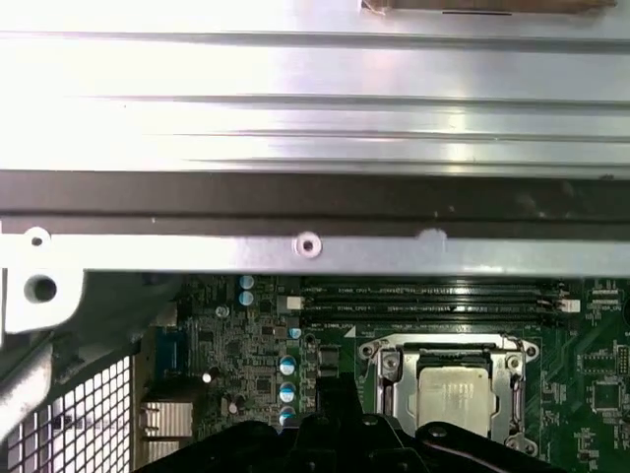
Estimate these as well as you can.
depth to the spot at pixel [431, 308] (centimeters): 22.0
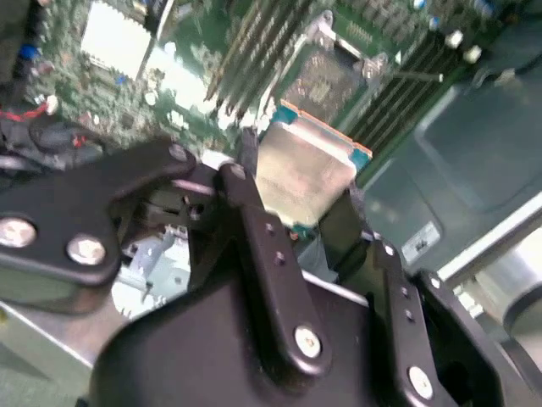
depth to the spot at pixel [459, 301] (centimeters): 10.6
